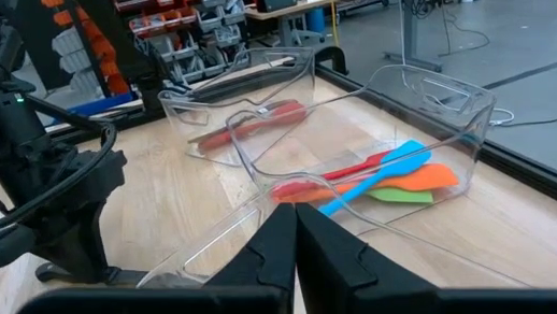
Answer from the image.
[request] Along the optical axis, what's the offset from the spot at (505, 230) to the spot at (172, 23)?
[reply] 171.8 cm
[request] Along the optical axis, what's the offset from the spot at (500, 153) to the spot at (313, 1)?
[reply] 192.3 cm
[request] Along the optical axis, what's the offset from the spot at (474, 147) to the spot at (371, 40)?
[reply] 342.2 cm
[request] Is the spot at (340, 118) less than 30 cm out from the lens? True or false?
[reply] False
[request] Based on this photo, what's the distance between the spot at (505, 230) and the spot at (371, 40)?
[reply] 379.5 cm
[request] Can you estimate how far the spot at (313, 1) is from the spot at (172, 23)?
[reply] 95.4 cm
